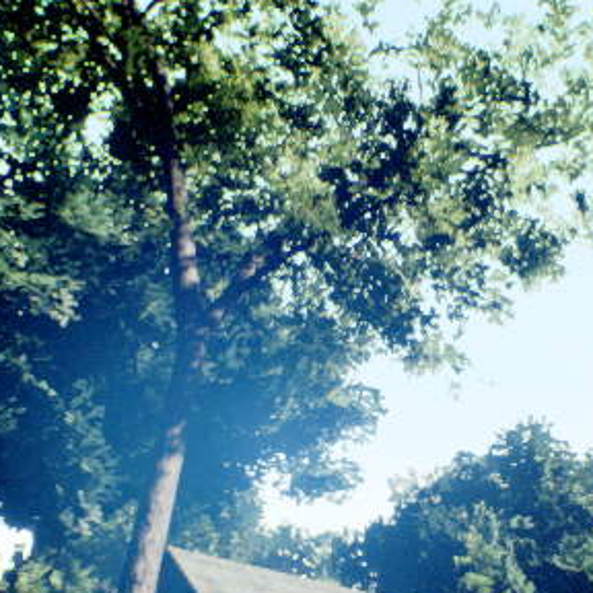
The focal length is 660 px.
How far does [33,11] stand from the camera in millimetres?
14405

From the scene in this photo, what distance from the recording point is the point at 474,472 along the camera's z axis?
62.9 m

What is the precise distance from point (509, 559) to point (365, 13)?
4804cm

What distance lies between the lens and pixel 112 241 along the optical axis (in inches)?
1825

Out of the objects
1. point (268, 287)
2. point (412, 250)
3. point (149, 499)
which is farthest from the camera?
point (268, 287)

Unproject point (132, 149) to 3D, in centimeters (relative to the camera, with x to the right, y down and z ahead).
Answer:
(-339, -294, 1591)

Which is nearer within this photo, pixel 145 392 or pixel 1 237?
pixel 1 237

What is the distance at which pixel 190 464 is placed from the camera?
49.4m

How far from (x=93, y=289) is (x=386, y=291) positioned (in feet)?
123

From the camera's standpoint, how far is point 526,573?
54252 millimetres

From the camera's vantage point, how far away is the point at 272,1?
14.7m

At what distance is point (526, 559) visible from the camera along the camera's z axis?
54151 millimetres

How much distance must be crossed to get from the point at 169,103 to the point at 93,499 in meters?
35.5

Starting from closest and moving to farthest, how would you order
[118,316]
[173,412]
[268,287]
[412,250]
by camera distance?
[173,412], [412,250], [268,287], [118,316]

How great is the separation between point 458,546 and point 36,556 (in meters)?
32.8

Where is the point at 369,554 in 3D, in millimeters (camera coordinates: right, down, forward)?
(7127, 25449, 60880)

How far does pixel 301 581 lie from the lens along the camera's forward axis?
26.6 meters

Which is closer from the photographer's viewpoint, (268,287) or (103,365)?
(268,287)

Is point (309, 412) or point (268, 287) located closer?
point (268, 287)

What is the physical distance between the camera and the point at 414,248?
1405 centimetres

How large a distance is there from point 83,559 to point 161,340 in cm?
4005

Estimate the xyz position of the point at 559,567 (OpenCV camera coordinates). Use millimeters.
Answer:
(23406, 23980, 52829)

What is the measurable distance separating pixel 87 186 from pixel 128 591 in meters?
38.1
